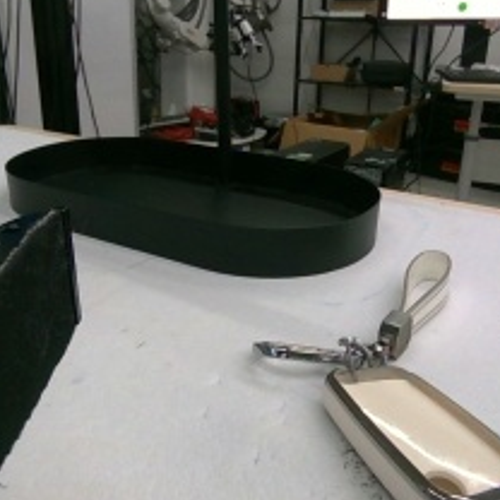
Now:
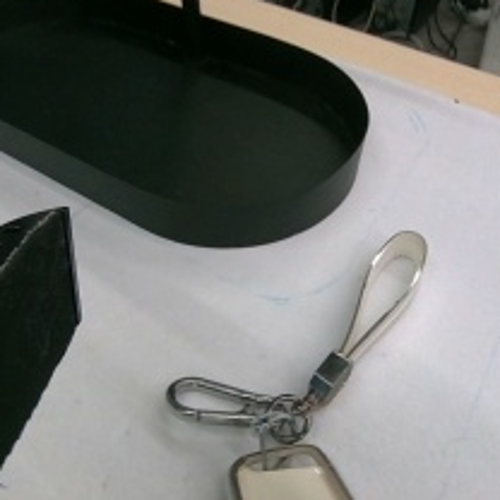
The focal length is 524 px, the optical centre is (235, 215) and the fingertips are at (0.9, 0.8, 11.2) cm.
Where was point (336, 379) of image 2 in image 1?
[401, 323]
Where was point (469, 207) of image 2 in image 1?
[473, 255]
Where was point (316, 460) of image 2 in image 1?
[402, 375]
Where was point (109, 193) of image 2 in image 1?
[170, 243]
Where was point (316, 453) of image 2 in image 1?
[400, 371]
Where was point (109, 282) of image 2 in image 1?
[180, 298]
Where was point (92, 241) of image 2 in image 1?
[160, 276]
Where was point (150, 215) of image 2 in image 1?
[208, 254]
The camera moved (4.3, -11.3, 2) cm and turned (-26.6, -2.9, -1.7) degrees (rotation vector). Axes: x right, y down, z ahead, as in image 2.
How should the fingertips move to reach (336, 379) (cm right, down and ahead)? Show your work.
Same point in image 1: (401, 323)
Lens distortion: small
Without the rotation = (401, 323) rotated by (26.6, 2.9, 1.7) degrees = (434, 80)
Parallax in y = 80 - 379 = -299 px
Pixels from centre = 80 - 215 = -135 px
Depth = (focal length * move down - pixels from centre * move ahead) / parallax = (524 * (-11.3) - (-135) * 2) / (-299) = (-5921.2 - (-270)) / (-299) = -5651.2 / (-299) = 18.9 cm
Right of the camera = (x - centre x) * depth / focal length = (336 - 235) * 18.9 / 524 = 3.6 cm
Down from the camera = (y - centre y) * depth / focal length = (379 - 215) * 18.9 / 524 = 5.9 cm
Offset = (right, down, depth) - fingertips = (3.6, 5.9, 18.9) - (0.9, 0.8, 11.2) = (2.7, 5.1, 7.7) cm
Is that point where the fingertips would close? no
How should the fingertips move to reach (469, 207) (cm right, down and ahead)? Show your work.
Same point in image 1: (473, 255)
Lens distortion: small
Without the rotation = (473, 255) rotated by (26.6, 2.9, 1.7) degrees = (528, 7)
Parallax in y = 7 - 207 = -200 px
Pixels from centre = 7 - 215 = -208 px
Depth = (focal length * move down - pixels from centre * move ahead) / parallax = (524 * (-11.3) - (-208) * 2) / (-200) = (-5921.2 - (-416)) / (-200) = -5505.2 / (-200) = 27.5 cm
Right of the camera = (x - centre x) * depth / focal length = (469 - 235) * 27.5 / 524 = 12.3 cm
Down from the camera = (y - centre y) * depth / focal length = (207 - 215) * 27.5 / 524 = -0.4 cm
Offset = (right, down, depth) - fingertips = (12.3, -0.4, 27.5) - (0.9, 0.8, 11.2) = (11.4, -1.2, 16.3) cm
Is that point where the fingertips would close? no
